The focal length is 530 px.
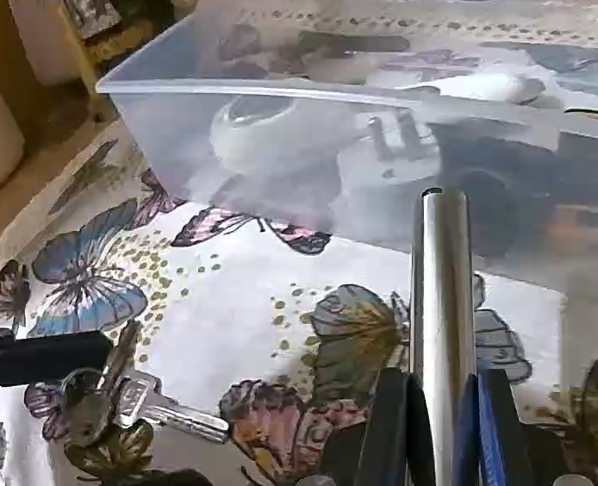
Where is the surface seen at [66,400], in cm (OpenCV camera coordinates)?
(-10.3, 6.4, 20.7)

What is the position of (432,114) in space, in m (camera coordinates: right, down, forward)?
(0.035, -0.035, 0.137)

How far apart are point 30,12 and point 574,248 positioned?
496 mm

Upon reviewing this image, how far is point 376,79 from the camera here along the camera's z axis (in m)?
0.298

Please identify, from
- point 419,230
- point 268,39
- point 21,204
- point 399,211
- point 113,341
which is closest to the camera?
point 419,230

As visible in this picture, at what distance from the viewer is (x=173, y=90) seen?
0.197 metres

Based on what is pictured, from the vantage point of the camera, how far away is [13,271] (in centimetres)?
27.2

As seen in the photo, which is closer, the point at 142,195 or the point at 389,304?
the point at 389,304

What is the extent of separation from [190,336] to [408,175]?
10.6 cm

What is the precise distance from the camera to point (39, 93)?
474 millimetres

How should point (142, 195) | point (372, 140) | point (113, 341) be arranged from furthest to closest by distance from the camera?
point (142, 195) > point (113, 341) > point (372, 140)

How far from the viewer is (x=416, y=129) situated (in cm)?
14.6

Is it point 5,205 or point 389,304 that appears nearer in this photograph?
point 389,304

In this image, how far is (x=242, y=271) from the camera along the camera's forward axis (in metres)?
0.220

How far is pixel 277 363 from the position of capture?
18.4 centimetres

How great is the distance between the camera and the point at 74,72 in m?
0.472

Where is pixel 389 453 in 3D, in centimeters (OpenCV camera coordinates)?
(1.4, 3.6, 8.6)

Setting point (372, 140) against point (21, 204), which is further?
point (21, 204)

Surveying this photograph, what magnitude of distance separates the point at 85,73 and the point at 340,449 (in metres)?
0.442

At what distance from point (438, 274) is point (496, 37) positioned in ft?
0.759

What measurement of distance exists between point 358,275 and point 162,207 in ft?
0.412

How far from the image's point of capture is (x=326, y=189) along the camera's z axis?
7.66 inches

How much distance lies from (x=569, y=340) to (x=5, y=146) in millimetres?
453
